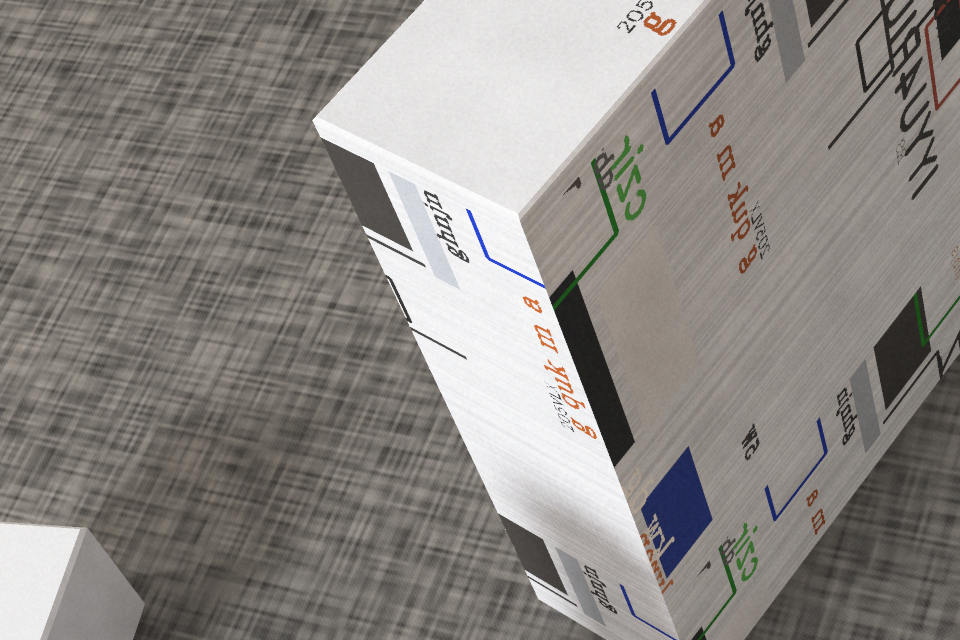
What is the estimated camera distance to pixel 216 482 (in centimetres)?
69.7

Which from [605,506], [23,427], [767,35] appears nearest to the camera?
[767,35]

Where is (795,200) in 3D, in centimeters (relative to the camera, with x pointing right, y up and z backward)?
(7.6, 2.9, -53.5)

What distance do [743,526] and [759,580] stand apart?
2.9cm

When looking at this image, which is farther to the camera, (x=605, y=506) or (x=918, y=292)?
(x=918, y=292)

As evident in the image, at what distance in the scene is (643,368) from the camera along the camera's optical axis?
511 millimetres

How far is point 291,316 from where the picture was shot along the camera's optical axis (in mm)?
729

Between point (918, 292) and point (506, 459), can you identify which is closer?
point (506, 459)

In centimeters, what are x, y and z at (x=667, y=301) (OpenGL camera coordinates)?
(4.3, 0.4, -50.7)

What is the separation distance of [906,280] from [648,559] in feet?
0.375

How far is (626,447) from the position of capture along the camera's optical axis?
0.520 meters

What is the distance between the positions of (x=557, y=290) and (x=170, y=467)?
0.268m

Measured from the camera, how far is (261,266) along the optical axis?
74.5 cm

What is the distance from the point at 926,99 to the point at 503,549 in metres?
0.185

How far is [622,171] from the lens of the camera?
46.9cm

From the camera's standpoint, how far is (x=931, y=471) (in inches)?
25.01

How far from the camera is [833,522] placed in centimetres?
63.3

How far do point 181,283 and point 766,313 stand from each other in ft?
0.869

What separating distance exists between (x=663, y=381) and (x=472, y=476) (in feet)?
0.535

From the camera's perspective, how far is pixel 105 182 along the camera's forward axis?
0.787 meters

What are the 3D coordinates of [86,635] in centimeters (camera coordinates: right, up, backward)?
(-11.3, -9.1, -64.2)

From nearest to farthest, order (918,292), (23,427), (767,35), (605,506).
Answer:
(767,35)
(605,506)
(918,292)
(23,427)
